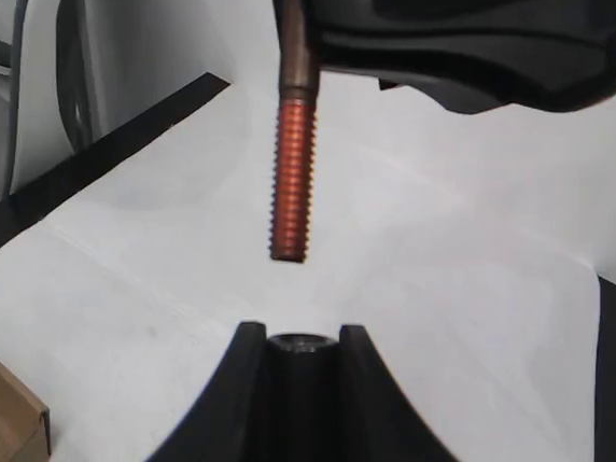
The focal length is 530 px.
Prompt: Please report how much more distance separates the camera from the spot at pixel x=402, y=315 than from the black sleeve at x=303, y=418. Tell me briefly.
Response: 14.3 inches, approximately.

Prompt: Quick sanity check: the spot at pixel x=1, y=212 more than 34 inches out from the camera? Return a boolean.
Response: False

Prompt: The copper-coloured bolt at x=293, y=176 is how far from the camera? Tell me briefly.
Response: Somewhere near 3.4 inches.

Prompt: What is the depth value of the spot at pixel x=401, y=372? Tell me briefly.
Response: Roughly 16.6 inches from the viewpoint.

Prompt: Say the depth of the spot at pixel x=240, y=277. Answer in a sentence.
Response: It's 18.5 inches away.

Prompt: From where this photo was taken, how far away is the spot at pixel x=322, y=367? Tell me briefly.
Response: 4.2 inches from the camera.

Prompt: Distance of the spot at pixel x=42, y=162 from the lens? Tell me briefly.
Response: 22.6 inches from the camera.

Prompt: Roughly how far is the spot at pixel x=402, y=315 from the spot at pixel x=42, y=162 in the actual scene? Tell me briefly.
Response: roughly 16.2 inches

